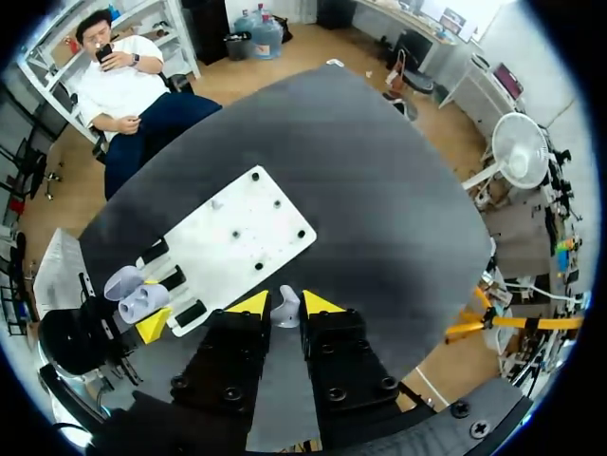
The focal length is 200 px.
The camera depth at the board near (237, 242) is 30.4 cm.
From the lens, the spot at (204, 104) is about 66.8 cm away.
From the viewpoint of this photo, the spot at (248, 202) is 32.0 cm away.
From the viewpoint of this photo, the spot at (163, 161) is 34.3 cm away.
Of the spot at (438, 341) and the open case near (140, 302), the lower depth value goes to the open case near (140, 302).
